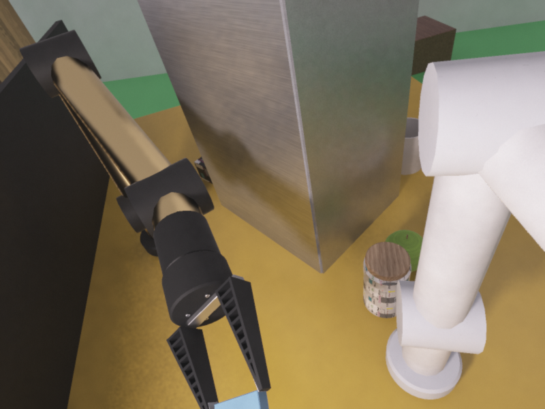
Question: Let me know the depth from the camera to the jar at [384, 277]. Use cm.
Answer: about 51.1 centimetres

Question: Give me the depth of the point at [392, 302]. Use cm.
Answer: about 55.4 centimetres

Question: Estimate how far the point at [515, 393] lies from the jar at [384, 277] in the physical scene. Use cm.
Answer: about 24.5 centimetres

